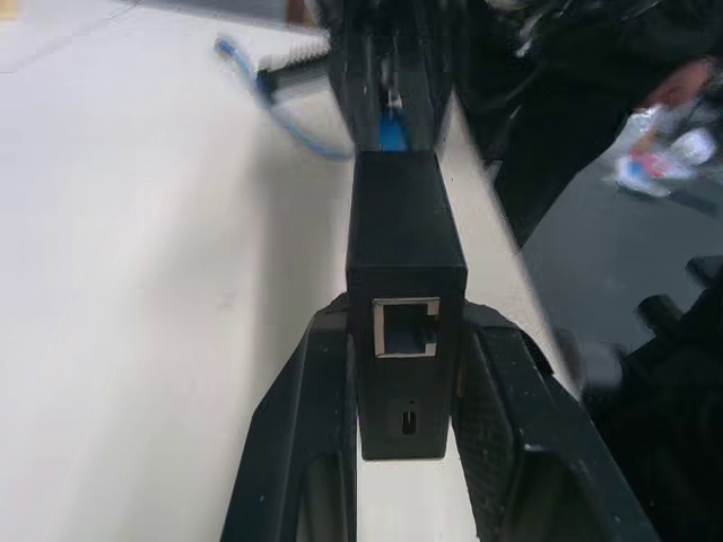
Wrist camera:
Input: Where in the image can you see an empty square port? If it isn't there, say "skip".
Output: column 406, row 325
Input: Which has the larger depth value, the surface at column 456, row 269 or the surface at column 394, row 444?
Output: surface at column 394, row 444
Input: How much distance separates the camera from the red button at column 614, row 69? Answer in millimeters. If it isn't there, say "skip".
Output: skip
